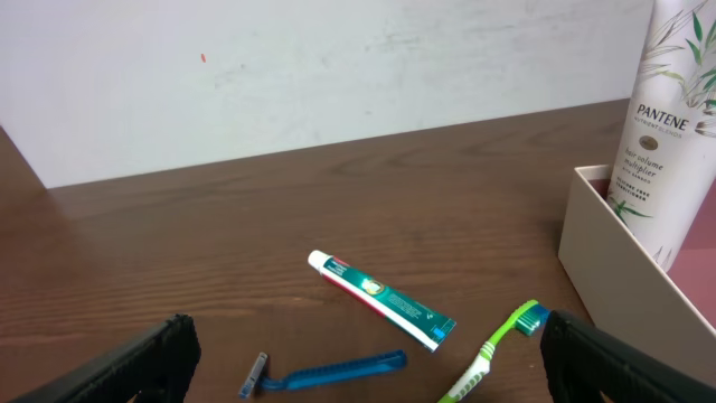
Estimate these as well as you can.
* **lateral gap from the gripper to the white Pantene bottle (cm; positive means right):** +18
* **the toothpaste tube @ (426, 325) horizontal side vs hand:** right
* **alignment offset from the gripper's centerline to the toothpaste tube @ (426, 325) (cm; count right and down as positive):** +5, +13
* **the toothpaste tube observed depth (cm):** 28
